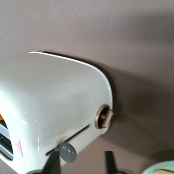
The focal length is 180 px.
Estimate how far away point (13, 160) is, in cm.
23.4
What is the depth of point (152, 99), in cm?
26.5
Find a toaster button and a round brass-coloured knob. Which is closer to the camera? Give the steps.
Toaster button: pixel (67, 152), depth ≈ 19.8 cm
Round brass-coloured knob: pixel (103, 116), depth ≈ 27.2 cm
Comparison: 19.8 < 27.2
Answer: toaster button
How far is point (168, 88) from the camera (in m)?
0.25
